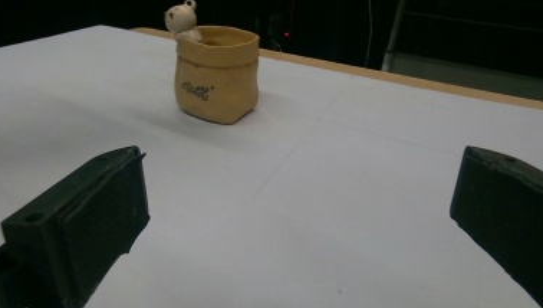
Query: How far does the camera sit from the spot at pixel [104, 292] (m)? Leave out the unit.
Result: 0.159
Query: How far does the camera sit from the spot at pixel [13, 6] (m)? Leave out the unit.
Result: 1.047
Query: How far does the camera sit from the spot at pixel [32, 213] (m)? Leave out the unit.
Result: 0.056
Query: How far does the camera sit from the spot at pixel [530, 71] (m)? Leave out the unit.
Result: 1.386
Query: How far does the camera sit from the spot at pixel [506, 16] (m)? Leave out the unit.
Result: 1.355
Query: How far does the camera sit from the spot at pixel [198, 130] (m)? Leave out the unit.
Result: 0.296
